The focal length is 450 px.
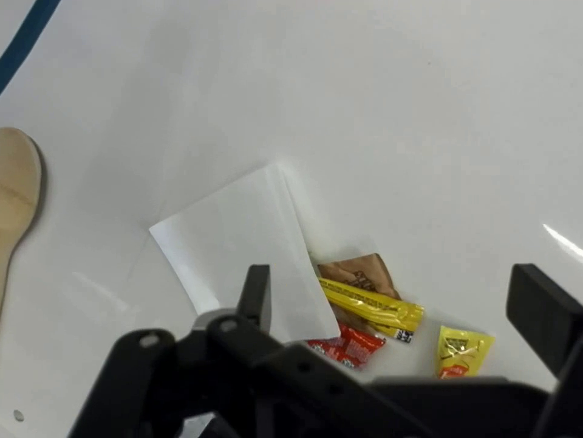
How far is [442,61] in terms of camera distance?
25.9 centimetres

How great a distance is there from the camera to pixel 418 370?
312 mm

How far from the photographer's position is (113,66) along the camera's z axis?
32.7 centimetres

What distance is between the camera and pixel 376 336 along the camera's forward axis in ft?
1.00

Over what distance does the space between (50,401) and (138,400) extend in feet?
1.43

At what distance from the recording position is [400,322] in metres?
0.29

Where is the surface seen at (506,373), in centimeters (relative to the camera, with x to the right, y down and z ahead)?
(14.4, 10.3, 29.3)

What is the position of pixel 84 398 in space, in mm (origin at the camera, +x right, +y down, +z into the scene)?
(-196, 170, 430)

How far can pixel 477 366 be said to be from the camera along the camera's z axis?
0.30 m

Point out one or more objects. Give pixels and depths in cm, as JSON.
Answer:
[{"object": "yellow stick packet", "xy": [374, 304], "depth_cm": 29.2}, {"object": "loose yellow sauce packet", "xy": [461, 351], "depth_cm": 29.0}, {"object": "red packet", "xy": [353, 344], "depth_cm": 30.7}, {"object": "brown packet", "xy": [363, 271], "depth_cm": 29.4}]

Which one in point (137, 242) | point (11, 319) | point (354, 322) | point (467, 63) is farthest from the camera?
point (11, 319)

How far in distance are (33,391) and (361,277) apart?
0.36 metres

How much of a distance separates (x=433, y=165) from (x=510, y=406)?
0.21 meters

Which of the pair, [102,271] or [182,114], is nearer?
[182,114]

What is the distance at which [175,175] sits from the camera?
0.34 metres

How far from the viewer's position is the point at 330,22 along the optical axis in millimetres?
273

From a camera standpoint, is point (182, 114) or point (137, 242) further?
point (137, 242)

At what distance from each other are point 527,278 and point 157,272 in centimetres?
28.8
